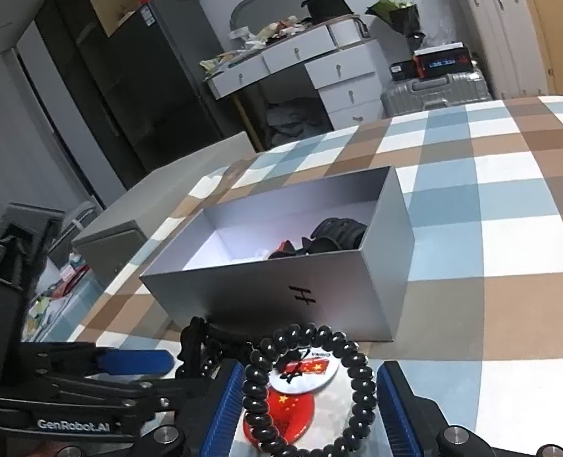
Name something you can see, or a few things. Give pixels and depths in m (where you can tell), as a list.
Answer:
- grey open box [302, 283]: 0.175 m
- black coiled bracelet [313, 394]

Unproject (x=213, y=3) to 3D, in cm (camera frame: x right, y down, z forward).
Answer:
(-50.5, -161.4, 200.9)

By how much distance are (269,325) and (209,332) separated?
4.3 centimetres

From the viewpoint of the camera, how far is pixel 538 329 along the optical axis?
13.2 cm

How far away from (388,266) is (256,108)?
224.8 centimetres

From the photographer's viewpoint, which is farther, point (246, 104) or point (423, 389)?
point (246, 104)

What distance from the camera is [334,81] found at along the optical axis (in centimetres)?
163.9

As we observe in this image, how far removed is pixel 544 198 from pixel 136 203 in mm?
681

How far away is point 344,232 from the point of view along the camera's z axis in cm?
20.4

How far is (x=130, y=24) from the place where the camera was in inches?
70.65

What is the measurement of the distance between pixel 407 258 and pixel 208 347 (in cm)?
14.4

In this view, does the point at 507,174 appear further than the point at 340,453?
Yes

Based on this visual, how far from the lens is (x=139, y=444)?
0.216 ft

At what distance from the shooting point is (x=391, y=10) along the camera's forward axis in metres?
1.459

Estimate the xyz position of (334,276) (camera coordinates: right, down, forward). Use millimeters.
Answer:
(26, 23, 163)

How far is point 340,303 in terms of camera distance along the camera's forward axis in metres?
0.171

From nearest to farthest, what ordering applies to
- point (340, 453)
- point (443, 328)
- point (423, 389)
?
point (340, 453), point (423, 389), point (443, 328)

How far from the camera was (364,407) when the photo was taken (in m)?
0.107
